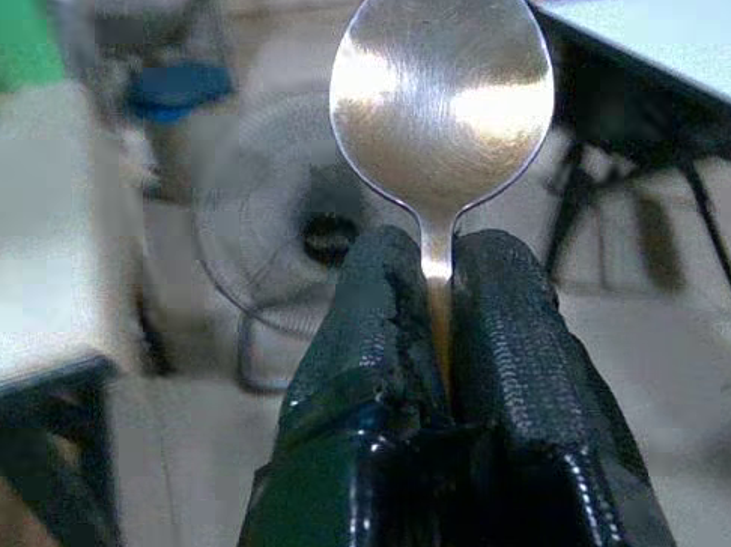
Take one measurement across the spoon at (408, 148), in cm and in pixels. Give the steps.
Real span ≈ 3.6 cm
Endpoints: (329, 117), (507, 187)
Span in pixels = √((507 − 329)² + (187 − 117)²) = 191 px
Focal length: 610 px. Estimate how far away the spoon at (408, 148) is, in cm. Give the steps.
Depth = focal length × real span ÷ span in pixels = 610 × 3.6 ÷ 191 = 11.5 cm
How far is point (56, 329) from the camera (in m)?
0.277
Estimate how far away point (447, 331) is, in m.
0.083
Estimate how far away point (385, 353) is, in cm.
6.4
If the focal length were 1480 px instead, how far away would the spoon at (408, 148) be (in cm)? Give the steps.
Depth = focal length × real span ÷ span in pixels = 1480 × 3.6 ÷ 191 = 27.9 cm
